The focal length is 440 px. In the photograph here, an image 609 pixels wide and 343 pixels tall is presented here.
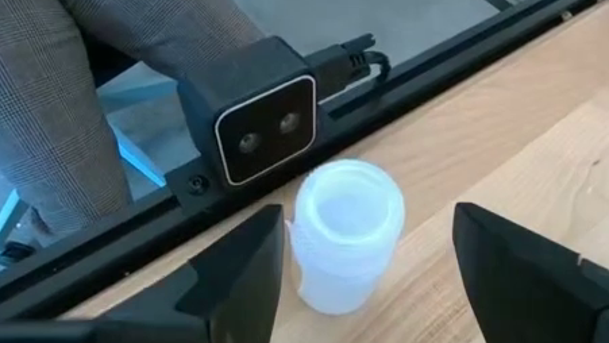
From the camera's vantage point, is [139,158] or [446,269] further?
[139,158]

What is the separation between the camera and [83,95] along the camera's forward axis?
550 mm

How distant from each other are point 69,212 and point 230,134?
455 millimetres

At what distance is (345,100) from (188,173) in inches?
3.41

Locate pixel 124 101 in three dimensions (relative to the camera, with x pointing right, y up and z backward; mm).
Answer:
(-443, 173, -1103)

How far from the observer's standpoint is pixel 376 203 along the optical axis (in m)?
0.123

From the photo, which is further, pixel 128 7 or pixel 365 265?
pixel 128 7

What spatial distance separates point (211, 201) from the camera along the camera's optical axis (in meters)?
0.190

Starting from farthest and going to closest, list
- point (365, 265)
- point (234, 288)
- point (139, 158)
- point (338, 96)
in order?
point (139, 158)
point (338, 96)
point (365, 265)
point (234, 288)

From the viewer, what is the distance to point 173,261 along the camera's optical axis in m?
0.187

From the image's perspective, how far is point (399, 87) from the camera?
236 millimetres

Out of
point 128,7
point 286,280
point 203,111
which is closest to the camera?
point 203,111

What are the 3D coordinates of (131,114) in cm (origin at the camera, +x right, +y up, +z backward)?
(-48.1, 16.2, -124.6)

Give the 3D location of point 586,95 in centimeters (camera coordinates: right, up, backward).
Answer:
(16.2, 4.4, -23.5)

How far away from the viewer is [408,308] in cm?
17.3

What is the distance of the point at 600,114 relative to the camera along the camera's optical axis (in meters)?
0.227

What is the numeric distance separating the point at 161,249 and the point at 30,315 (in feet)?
0.167

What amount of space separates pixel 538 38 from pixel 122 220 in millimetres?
260

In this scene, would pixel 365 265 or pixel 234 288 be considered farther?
pixel 365 265

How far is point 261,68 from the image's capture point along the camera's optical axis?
0.528 feet

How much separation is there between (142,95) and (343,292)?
106.4 centimetres

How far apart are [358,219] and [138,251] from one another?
10.5 cm

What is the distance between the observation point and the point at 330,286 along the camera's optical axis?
0.142 m
